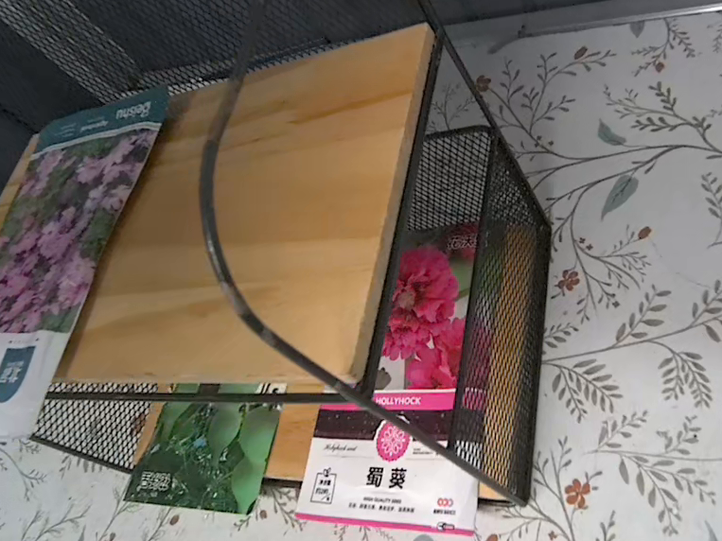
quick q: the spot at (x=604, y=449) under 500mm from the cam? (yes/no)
Yes
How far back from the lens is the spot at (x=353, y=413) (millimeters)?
395mm
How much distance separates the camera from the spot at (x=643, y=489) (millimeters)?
297mm
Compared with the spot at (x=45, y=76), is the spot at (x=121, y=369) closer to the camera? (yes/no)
Yes
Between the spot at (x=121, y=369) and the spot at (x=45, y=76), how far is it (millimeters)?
652mm
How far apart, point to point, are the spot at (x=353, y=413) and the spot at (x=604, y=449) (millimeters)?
151mm
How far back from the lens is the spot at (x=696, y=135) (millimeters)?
360mm
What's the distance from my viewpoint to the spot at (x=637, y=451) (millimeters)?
306mm
